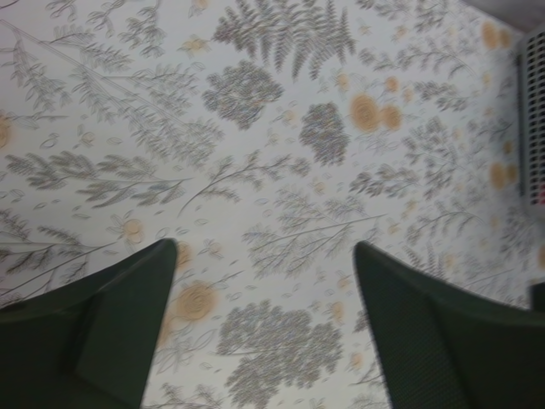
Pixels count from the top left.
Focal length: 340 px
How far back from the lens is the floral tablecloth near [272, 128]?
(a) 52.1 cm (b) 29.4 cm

(b)

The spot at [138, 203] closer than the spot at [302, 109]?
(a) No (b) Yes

(b)

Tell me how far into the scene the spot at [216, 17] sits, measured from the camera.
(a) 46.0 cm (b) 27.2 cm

(b)

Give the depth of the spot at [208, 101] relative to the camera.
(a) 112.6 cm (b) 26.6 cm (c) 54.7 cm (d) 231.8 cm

(b)

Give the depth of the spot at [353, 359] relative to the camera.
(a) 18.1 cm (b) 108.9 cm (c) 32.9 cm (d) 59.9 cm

(c)

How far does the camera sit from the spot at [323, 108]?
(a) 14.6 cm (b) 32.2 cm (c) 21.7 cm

(b)

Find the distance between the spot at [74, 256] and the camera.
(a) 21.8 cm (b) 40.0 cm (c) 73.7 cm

(a)

